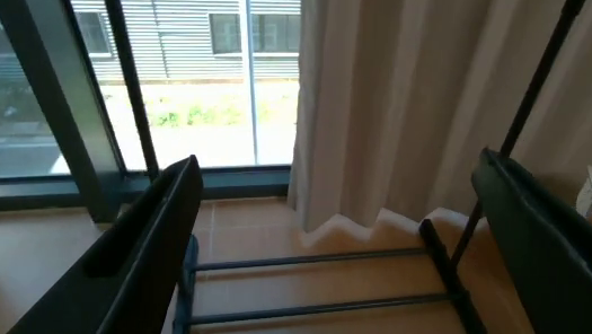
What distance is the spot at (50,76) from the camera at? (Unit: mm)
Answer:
924
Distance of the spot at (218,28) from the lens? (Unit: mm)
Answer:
1052
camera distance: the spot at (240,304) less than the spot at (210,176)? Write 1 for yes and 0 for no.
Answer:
1
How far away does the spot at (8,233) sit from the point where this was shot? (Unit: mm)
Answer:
1245
